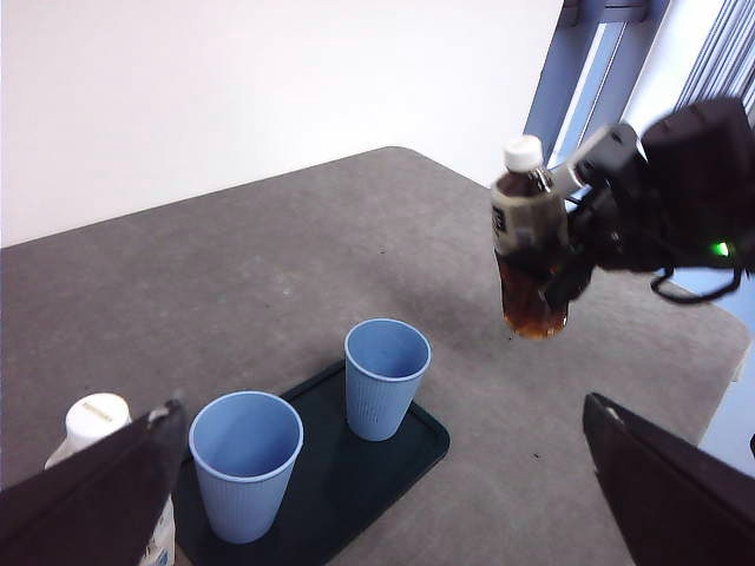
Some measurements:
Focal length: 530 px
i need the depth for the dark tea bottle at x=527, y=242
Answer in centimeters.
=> 48.8 centimetres.
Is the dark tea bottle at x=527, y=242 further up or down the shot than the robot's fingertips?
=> Up.
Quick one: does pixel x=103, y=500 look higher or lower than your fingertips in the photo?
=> Lower.
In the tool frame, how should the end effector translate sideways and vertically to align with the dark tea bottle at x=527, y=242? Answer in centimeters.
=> Right: 12.8 centimetres and down: 6.4 centimetres.
